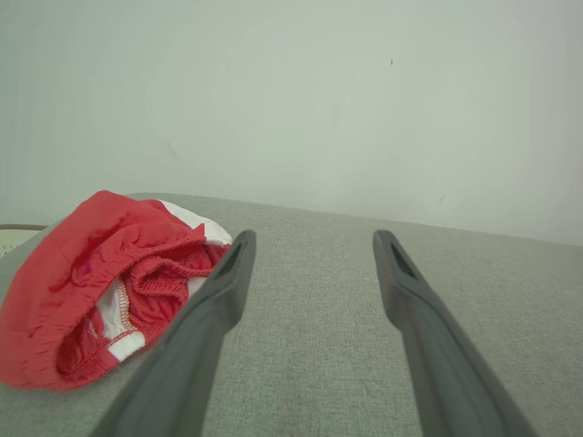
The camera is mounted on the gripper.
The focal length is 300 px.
measured depth of the crumpled garment located at (103, 285) = 200 millimetres
the spot at pixel (217, 399) distance from the crumpled garment located at (103, 285) = 104 millimetres
the spot at pixel (240, 215) z-depth = 403 millimetres
the spot at pixel (351, 43) camera distance = 498 millimetres
